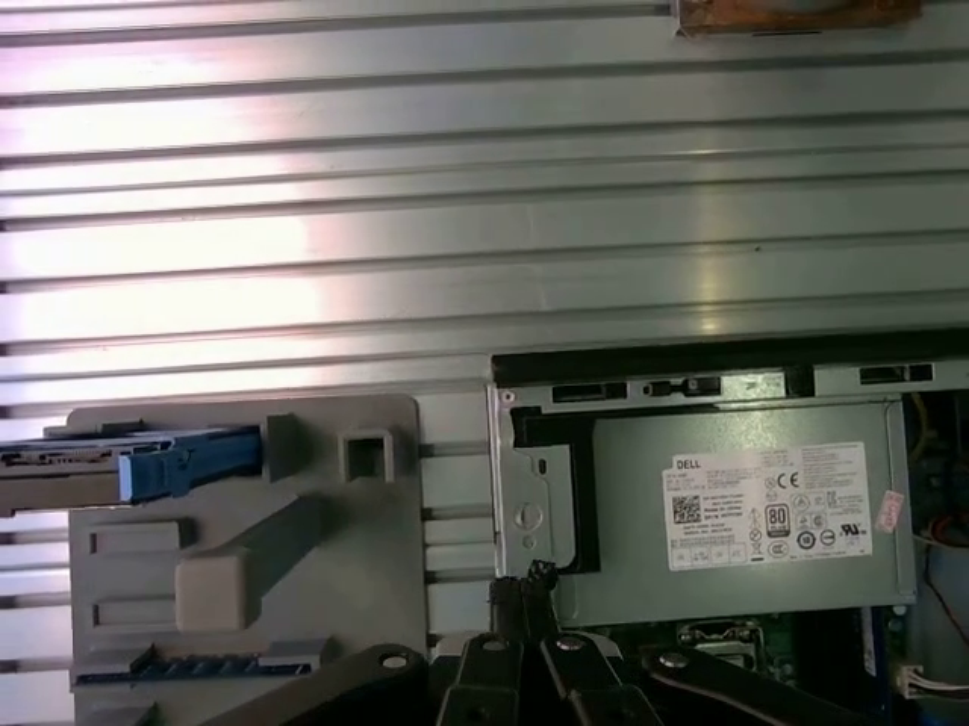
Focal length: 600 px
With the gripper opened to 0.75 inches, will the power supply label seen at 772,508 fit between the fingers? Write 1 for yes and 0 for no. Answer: 0
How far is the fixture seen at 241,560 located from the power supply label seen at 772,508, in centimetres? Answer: about 20.4 centimetres
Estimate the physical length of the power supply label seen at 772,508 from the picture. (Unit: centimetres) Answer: about 7.7 centimetres
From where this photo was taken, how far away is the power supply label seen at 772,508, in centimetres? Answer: about 22.1 centimetres
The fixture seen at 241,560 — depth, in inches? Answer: about 9.2 inches
